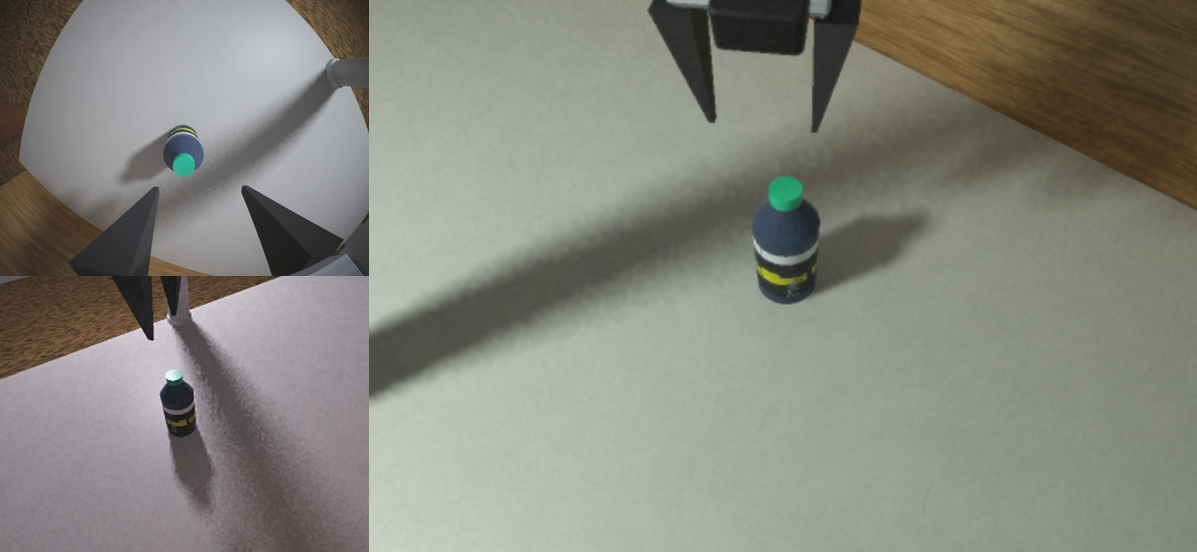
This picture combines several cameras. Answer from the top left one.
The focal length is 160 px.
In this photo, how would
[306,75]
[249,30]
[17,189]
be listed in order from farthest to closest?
[17,189], [306,75], [249,30]

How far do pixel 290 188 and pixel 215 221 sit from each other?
0.247 meters

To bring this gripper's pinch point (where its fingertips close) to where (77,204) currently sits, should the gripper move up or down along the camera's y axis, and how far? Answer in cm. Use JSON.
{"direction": "down", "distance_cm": 16.3}

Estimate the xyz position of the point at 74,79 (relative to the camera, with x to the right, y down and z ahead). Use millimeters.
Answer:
(-265, -141, 314)

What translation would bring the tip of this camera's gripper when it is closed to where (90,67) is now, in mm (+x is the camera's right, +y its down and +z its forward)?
(-231, -208, 173)

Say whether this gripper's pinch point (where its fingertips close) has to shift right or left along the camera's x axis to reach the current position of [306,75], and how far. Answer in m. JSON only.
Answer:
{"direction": "right", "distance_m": 0.305}

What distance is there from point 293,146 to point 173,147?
1.087 ft

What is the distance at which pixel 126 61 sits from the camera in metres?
0.310

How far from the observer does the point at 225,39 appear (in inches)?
11.88

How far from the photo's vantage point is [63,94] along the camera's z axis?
32.1 cm

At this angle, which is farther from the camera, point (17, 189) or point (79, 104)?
point (17, 189)

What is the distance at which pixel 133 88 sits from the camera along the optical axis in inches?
12.83

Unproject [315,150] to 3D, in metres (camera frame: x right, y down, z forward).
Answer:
(0.386, 0.037, 0.373)

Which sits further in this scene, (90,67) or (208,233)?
(208,233)

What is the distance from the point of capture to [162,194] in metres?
0.391

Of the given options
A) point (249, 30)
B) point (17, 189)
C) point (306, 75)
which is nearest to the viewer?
point (249, 30)

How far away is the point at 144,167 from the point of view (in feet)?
1.221

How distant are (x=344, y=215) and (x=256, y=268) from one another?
530mm

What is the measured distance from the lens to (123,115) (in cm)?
34.0

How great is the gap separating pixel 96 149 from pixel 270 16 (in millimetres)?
545

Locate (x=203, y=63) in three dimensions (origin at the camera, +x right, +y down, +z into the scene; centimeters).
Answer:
(4.0, -15.5, 31.6)

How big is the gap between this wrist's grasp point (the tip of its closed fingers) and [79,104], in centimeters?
35.2

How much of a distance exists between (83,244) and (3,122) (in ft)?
3.744

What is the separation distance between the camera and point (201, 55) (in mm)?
311

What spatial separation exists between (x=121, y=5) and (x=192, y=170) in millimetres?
392

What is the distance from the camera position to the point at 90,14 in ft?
0.894
